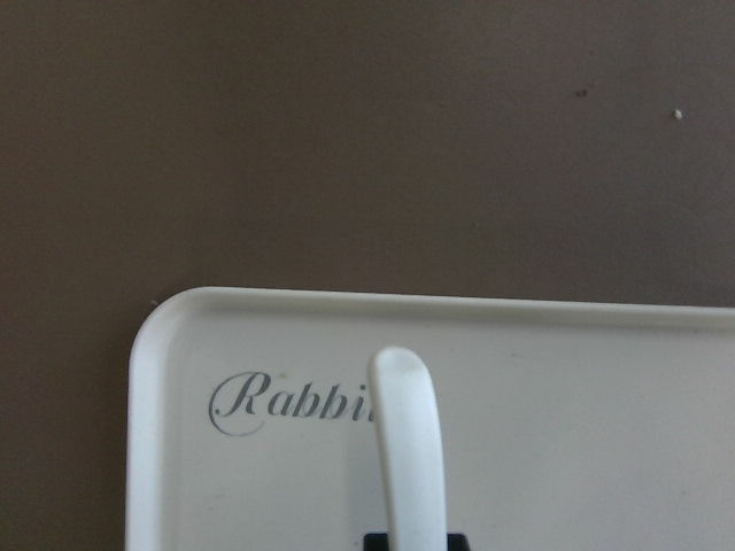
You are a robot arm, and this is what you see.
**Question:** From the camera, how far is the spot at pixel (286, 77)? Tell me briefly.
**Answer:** Estimated at 22.4 centimetres.

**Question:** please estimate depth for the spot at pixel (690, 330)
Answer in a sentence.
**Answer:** The depth is 20.5 centimetres.

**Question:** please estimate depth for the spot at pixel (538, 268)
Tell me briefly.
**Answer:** About 21.3 centimetres.

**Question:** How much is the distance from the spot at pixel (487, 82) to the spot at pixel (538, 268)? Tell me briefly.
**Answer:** Somewhere around 7.8 centimetres.

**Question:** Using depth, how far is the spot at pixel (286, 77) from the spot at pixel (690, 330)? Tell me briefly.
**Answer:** Around 19.1 centimetres.

